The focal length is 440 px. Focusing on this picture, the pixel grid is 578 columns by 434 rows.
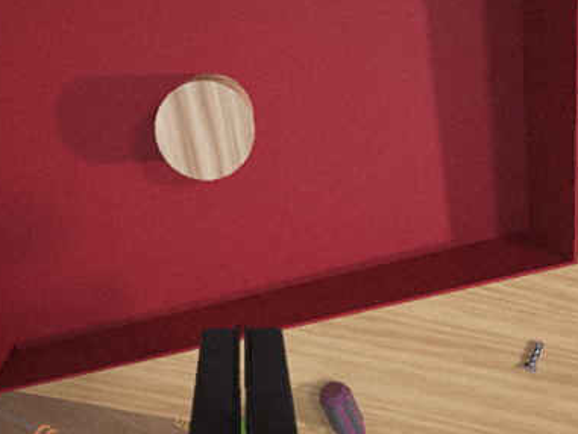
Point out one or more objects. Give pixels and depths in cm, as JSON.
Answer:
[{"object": "bolt", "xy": [534, 357], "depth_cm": 28.5}, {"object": "tray", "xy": [75, 187], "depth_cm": 21.9}, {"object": "cylinder", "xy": [205, 126], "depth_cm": 17.6}, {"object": "screwdriver", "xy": [343, 415], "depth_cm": 27.2}]

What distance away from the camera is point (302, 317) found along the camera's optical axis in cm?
22.2

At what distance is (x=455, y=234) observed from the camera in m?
0.249

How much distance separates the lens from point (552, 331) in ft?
0.931

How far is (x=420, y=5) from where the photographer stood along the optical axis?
0.665ft

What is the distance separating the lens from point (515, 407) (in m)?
0.306

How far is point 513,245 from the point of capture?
0.791 ft

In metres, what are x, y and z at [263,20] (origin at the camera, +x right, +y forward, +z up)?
(-0.013, 0.198, 0.089)

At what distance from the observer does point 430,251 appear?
0.825 ft

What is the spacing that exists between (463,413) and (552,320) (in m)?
0.084

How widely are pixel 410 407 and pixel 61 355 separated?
225 millimetres

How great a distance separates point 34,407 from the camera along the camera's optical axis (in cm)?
27.6

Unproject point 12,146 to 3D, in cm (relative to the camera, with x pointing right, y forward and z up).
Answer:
(-14.0, 20.8, 3.6)
